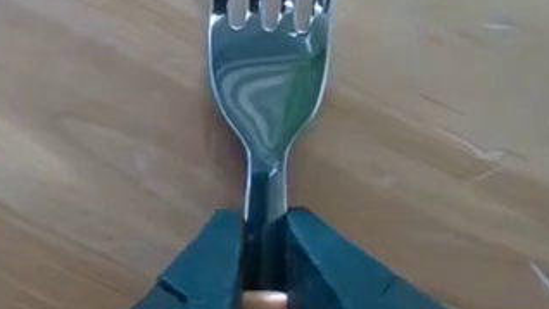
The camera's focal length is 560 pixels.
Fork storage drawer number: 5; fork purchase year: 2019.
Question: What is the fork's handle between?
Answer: The handle is between the two dark teal gripper fingers.

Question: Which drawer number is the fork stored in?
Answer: The fork is stored in drawer number 5.

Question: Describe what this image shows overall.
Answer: A shiny fork lies on a wooden surface, seen from above, with the top of its tines cut off by the edge of the photo. Two dark teal gripper fingers reach in from the bottom, on either side of the handle.

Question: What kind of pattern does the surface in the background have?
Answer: It has a light brown wood grain pattern with a few pale streaks.

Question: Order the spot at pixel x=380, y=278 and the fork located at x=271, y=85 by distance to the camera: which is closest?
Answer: The spot at pixel x=380, y=278

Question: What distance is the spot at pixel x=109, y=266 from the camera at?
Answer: 10.6 centimetres

